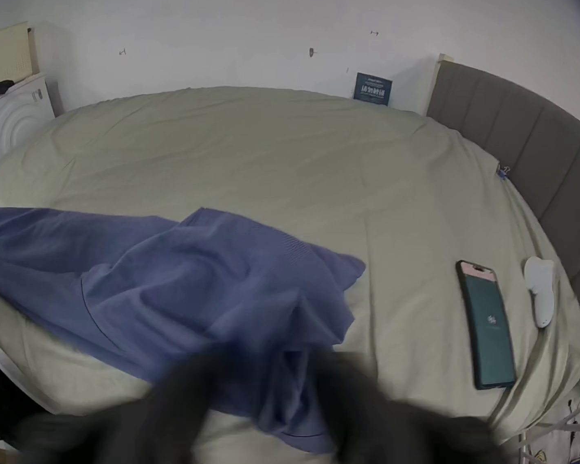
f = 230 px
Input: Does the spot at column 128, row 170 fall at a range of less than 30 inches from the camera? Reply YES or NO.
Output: YES
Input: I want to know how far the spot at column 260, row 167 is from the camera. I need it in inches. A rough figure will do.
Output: About 14 inches
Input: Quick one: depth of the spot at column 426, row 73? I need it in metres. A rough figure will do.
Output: About 0.85 metres
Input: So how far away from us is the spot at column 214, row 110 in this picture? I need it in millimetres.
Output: About 566 millimetres
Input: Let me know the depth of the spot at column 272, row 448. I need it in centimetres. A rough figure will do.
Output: About 11 centimetres
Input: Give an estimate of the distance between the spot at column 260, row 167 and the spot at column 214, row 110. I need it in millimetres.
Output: About 362 millimetres
